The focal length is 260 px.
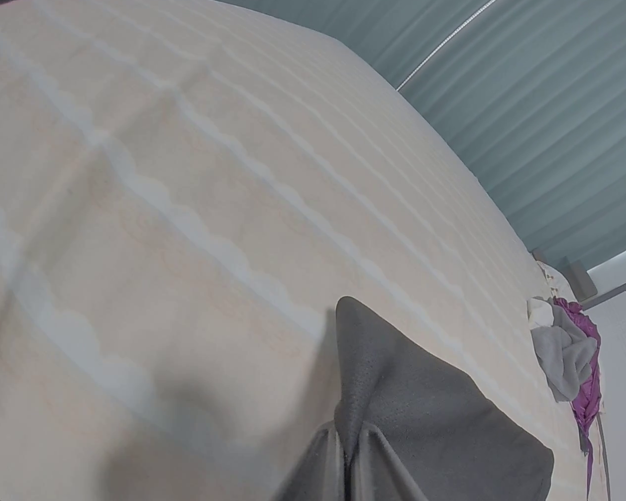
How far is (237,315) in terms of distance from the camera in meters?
0.12

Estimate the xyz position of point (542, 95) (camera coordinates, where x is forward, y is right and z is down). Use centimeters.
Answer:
(92.0, 110.7, -85.7)

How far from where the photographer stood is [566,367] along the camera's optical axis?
0.32 m

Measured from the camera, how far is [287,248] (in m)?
0.16

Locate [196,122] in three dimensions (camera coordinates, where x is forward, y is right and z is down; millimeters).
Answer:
(178, -86, -95)

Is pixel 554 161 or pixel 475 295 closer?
pixel 475 295

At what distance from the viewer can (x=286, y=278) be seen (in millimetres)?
148

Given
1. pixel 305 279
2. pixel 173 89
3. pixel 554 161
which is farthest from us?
pixel 554 161

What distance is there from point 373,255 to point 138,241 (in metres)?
0.16

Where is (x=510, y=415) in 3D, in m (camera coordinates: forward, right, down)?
(0.198, 0.221, 0.180)

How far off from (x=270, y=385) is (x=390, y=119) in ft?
2.00

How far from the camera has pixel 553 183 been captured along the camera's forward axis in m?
1.09

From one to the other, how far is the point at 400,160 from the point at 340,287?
0.32 metres

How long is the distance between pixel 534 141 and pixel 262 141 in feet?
5.10

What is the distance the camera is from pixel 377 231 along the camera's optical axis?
0.761ft

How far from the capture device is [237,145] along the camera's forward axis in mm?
189

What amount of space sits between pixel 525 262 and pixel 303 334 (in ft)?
3.42

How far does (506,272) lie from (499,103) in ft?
3.74

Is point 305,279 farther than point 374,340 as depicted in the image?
Yes

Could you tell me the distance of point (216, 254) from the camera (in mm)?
132

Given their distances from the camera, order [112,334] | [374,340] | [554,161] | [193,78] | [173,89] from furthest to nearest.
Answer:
1. [554,161]
2. [193,78]
3. [173,89]
4. [374,340]
5. [112,334]

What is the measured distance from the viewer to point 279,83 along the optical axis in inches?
11.95
